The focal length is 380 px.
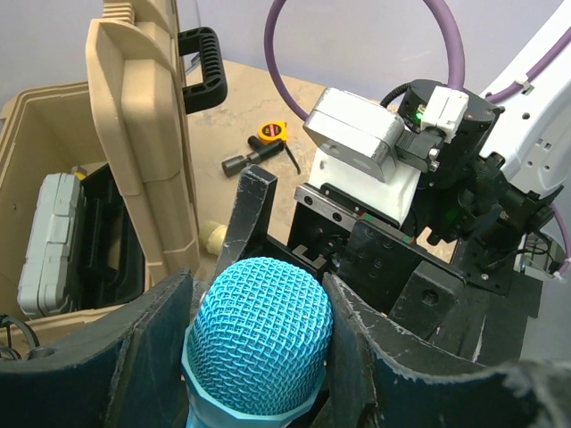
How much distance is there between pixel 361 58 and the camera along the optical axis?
2.716ft

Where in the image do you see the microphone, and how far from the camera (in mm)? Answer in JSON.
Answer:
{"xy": [259, 334], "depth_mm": 105}

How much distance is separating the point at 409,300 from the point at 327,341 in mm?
82

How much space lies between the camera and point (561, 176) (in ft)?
1.516

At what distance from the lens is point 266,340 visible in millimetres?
104

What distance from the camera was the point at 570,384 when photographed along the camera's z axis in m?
0.033

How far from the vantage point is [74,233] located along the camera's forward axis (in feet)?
1.620

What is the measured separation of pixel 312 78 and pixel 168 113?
753mm

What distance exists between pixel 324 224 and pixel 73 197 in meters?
0.416

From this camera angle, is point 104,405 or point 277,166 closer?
point 104,405

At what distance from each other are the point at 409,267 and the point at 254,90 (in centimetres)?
78.4

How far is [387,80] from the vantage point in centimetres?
83.3

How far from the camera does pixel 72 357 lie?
0.224ft

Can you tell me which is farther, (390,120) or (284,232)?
(284,232)

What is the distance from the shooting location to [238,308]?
0.353 feet

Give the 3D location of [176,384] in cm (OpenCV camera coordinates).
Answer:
(-3.5, 5.4, 12.0)

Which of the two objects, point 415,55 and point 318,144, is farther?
point 415,55

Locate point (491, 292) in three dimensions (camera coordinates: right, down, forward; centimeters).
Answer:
(29.5, 11.2, 55.1)
